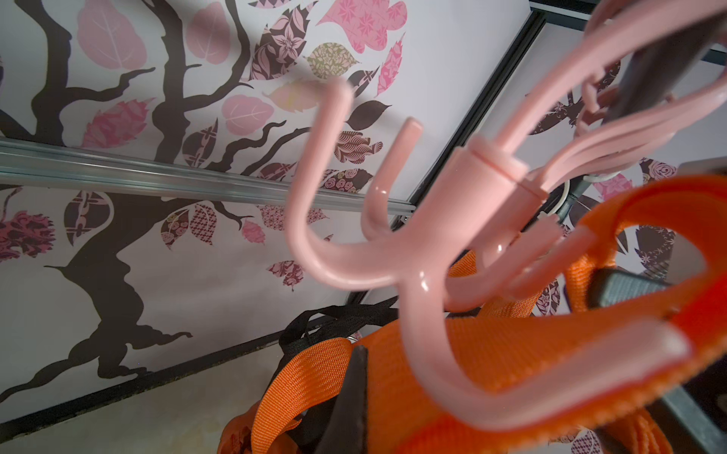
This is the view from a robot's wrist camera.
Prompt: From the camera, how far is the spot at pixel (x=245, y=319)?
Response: About 63.3 cm.

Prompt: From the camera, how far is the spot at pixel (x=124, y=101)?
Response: About 26.7 cm.

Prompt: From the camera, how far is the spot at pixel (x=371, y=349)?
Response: About 9.9 cm.

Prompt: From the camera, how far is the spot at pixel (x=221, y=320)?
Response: About 57.8 cm.

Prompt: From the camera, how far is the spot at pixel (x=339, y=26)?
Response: About 34.5 cm.

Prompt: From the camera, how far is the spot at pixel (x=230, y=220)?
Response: About 44.8 cm.

